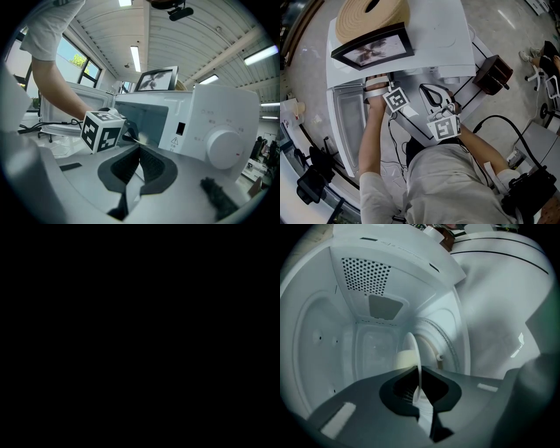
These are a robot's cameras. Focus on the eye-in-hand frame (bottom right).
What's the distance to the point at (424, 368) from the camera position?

About 9.6 cm

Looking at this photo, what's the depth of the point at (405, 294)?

About 10.9 cm

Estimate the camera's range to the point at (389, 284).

About 8.4 cm

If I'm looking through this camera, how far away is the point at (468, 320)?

About 10.7 cm

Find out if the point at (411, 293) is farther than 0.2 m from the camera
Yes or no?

No

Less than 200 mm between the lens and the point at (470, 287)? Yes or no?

Yes

